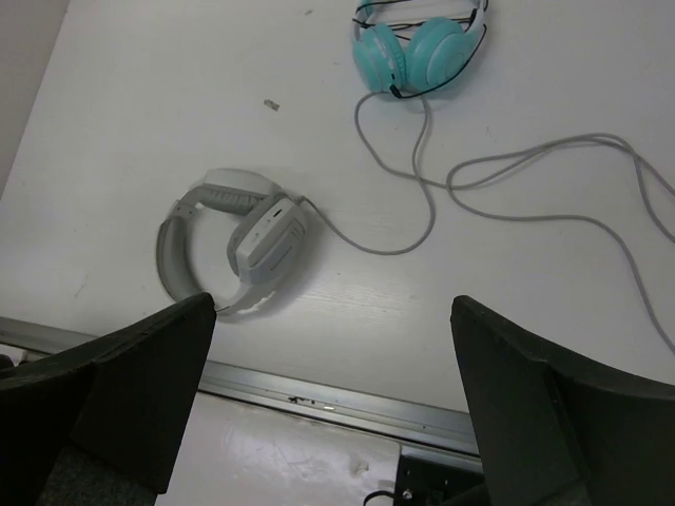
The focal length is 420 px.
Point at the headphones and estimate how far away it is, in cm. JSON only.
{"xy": [441, 47], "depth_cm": 48.4}
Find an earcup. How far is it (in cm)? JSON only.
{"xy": [378, 53], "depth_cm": 50.6}
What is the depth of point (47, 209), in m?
0.723
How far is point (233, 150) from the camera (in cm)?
62.9
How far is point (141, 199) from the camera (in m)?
0.662
